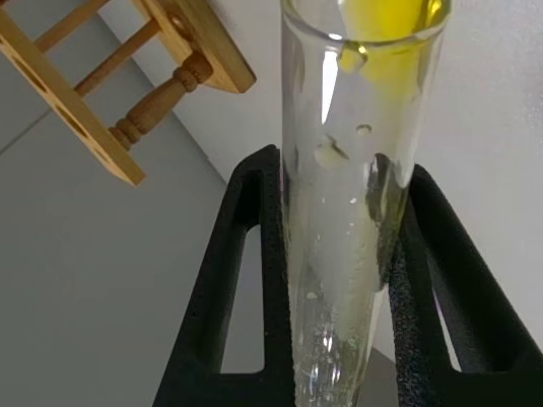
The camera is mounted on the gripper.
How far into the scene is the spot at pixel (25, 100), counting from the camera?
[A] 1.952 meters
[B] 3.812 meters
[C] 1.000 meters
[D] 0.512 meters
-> D
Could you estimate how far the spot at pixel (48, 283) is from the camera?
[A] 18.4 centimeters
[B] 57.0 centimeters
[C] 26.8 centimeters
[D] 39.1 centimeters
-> B
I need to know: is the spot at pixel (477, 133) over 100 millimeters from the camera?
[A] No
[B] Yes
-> B
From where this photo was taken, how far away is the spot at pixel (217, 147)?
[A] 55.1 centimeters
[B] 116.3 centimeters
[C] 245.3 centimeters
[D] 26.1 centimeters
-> A
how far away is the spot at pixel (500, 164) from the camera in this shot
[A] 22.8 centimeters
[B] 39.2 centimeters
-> A
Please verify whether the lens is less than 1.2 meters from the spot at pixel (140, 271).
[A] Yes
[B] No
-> A
